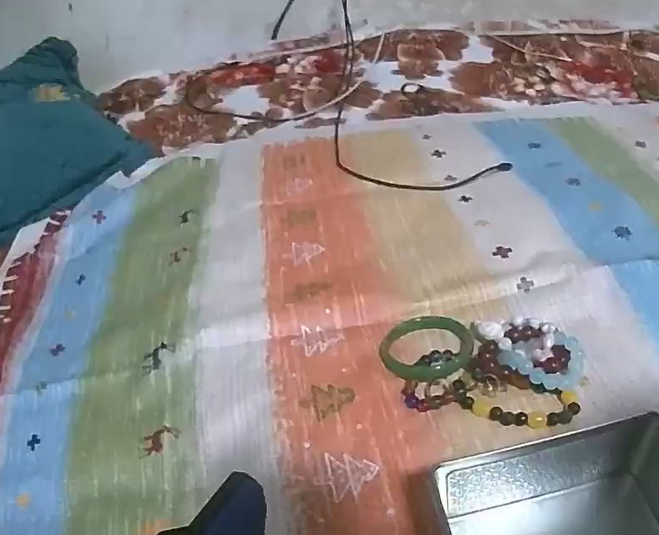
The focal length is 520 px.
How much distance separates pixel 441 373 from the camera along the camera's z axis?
38.0 cm

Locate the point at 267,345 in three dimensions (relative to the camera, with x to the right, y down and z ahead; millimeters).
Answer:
(-53, 63, 429)

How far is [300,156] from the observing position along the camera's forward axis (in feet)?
2.329

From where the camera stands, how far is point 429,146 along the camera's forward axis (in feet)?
2.278

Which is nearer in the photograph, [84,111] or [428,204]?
[428,204]

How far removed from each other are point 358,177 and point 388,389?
13.16 inches

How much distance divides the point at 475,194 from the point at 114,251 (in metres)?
0.436

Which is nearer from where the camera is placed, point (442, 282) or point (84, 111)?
point (442, 282)

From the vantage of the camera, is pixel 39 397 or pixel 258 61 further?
pixel 258 61

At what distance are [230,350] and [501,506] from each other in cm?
25.2

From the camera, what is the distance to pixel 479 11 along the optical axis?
999mm

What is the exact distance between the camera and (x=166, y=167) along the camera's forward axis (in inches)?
29.17

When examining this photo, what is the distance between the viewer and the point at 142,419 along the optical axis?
386mm

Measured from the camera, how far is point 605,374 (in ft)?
1.149

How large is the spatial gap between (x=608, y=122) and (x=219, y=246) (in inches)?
25.18

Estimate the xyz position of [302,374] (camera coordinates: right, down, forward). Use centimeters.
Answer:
(-2.2, 8.2, 39.8)

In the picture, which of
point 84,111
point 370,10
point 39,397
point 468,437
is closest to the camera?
point 468,437

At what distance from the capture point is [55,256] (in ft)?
2.002

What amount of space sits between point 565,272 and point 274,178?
0.382 metres

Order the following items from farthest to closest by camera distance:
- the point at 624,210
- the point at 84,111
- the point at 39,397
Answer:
the point at 84,111 > the point at 624,210 > the point at 39,397

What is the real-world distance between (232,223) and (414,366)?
0.991 ft

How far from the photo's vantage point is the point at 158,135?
85.3cm

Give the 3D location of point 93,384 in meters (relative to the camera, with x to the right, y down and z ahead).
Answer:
(-0.218, 0.094, 0.426)
